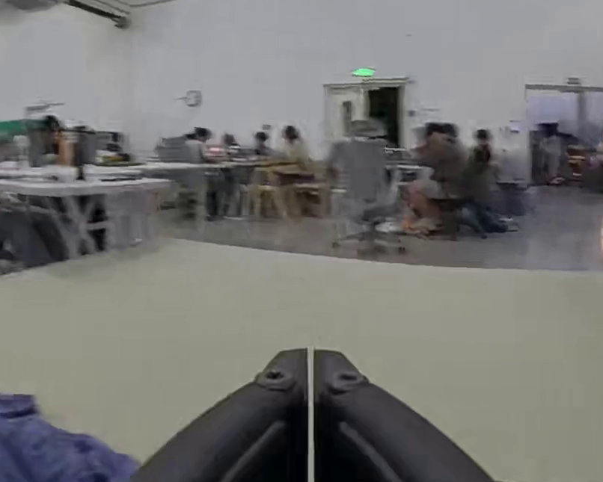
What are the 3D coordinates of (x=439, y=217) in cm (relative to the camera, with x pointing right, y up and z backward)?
(147.0, 22.1, -438.1)

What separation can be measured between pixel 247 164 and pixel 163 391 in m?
4.595

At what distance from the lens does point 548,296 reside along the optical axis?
1.007m

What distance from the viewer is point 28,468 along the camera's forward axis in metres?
0.346

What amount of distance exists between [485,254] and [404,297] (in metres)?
2.829

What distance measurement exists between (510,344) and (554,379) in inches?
5.85

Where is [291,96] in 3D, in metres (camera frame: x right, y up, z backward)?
(-0.185, 2.539, -7.194)

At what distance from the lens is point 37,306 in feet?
2.893

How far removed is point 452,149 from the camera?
159.12 inches

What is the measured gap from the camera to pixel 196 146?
15.874 feet

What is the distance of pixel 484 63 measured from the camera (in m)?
6.108

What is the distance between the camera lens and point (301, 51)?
22.882 feet

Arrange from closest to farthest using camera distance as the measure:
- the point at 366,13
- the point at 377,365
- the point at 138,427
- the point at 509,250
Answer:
the point at 138,427, the point at 377,365, the point at 509,250, the point at 366,13

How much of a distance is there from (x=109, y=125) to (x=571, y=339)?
9.477 meters

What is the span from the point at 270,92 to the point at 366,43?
6.360ft

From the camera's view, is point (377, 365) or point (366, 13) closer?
point (377, 365)

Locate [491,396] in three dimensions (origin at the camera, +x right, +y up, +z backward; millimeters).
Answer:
(284, -247, -588)

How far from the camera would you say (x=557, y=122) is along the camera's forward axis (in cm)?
603.4

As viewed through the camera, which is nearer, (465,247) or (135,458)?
(135,458)

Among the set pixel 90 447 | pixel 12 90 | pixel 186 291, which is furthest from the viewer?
pixel 12 90

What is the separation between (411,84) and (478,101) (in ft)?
3.786

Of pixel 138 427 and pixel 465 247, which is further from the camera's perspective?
pixel 465 247

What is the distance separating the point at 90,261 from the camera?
1.301m
